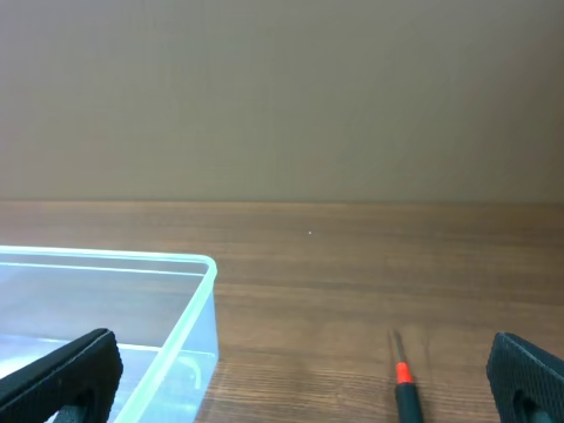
closer one (pixel [206, 257], pixel [17, 197]): Pixel [206, 257].
closer one (pixel [400, 280], pixel [62, 390]): Pixel [62, 390].
closer one (pixel [489, 233], pixel [47, 349]): Pixel [47, 349].
camera depth of pixel [22, 217]: 0.666 m.
point-to-point distance pixel [62, 390]–pixel [17, 197]: 0.816 m.
